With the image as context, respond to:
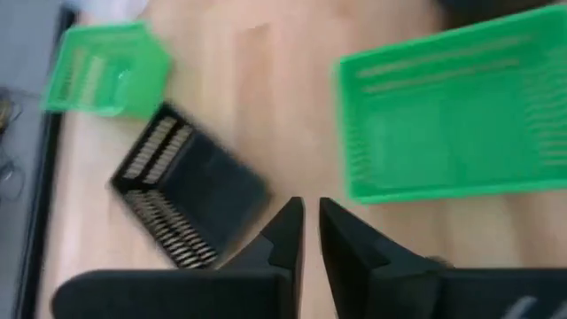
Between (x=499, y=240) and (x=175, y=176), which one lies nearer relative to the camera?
(x=499, y=240)

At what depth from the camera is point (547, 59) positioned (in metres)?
0.201

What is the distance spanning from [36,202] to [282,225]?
18.48 inches

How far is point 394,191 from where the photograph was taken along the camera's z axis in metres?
0.247

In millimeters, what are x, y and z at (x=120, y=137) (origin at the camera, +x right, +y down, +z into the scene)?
(-224, -34, 387)

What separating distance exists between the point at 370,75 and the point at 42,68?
54.3 cm

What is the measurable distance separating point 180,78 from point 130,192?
157mm

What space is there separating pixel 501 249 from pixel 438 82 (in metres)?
0.142

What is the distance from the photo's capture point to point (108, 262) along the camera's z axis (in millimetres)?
349

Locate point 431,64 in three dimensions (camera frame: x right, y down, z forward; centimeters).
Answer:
(11.6, -7.8, 22.6)

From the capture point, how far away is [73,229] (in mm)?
383

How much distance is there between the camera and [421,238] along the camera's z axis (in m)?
0.237

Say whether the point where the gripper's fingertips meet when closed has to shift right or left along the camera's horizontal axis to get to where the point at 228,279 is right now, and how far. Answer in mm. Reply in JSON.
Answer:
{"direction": "left", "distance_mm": 17}

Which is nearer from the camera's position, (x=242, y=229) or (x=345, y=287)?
(x=345, y=287)

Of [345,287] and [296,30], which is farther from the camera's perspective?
[296,30]

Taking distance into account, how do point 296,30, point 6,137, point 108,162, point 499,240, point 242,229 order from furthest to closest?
1. point 6,137
2. point 108,162
3. point 296,30
4. point 242,229
5. point 499,240

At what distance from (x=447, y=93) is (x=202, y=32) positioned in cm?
30.1

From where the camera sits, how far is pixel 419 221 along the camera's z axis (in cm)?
24.0

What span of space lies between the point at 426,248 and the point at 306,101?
0.177m

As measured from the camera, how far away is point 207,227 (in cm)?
31.0

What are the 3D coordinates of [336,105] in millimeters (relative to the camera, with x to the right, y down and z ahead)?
(50, -57, 288)

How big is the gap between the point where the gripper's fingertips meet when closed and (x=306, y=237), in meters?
0.170

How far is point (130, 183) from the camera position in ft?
1.029

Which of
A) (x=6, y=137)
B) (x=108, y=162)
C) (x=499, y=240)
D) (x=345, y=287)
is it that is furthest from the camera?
(x=6, y=137)

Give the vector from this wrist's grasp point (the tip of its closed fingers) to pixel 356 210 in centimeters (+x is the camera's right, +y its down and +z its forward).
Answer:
(5.4, 2.4, 15.1)

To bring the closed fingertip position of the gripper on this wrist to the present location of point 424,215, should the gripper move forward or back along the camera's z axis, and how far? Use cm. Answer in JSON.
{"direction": "forward", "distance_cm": 13.0}

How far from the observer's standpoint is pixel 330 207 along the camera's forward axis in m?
0.094
